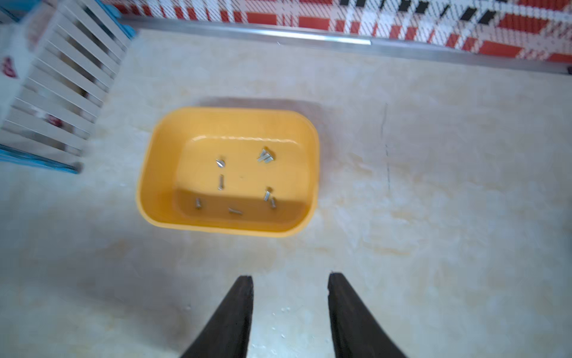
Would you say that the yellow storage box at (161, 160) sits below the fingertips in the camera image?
No.
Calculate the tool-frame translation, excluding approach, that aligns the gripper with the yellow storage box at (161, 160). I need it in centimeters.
The in-plane displacement from the gripper axis to the yellow storage box at (161, 160) amounts to 19.6 cm left and 2.9 cm down.
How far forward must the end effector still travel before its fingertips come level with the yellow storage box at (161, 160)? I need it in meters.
It's 0.221 m.
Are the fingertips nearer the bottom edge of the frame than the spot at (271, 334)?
No.
